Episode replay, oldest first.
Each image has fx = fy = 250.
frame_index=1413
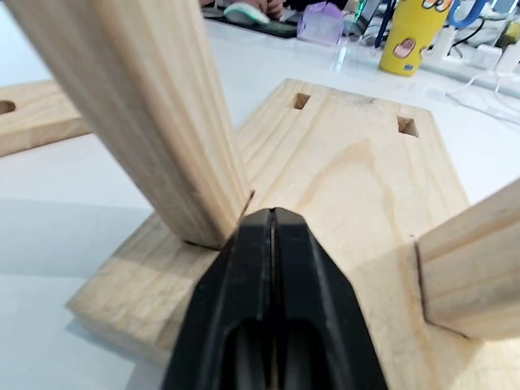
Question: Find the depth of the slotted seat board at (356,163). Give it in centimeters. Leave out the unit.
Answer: 14.0

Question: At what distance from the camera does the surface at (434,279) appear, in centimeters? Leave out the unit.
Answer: 8.7

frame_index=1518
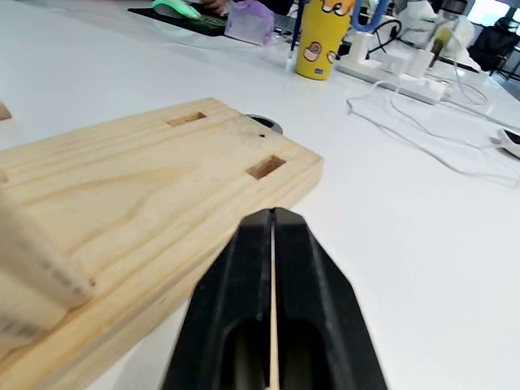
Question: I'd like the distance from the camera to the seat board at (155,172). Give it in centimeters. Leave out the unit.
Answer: 15.6

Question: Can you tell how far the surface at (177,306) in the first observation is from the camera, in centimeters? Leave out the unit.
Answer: 7.7

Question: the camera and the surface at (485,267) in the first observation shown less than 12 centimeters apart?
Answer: yes

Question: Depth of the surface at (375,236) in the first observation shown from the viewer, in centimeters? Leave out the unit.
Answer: 10.6

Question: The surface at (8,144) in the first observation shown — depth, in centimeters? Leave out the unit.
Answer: 14.7

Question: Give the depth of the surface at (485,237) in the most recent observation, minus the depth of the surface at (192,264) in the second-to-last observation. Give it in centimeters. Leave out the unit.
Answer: 12.6

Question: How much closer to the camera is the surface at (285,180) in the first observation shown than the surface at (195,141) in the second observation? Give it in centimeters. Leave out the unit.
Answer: 6.7

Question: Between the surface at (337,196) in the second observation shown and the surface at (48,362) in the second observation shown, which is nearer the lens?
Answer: surface at (48,362) in the second observation shown

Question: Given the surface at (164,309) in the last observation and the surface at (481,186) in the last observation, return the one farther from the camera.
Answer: surface at (481,186) in the last observation

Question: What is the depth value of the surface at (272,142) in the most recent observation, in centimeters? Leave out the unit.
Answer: 21.1

